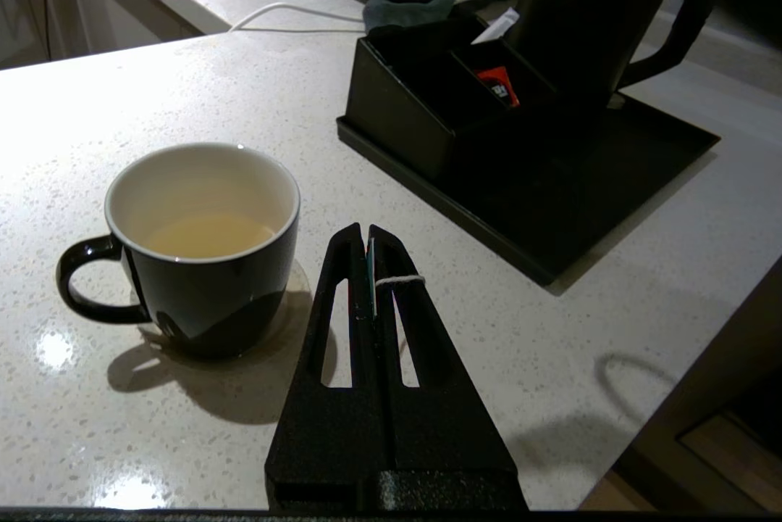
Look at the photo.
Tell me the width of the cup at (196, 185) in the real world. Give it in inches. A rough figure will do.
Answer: 4 in
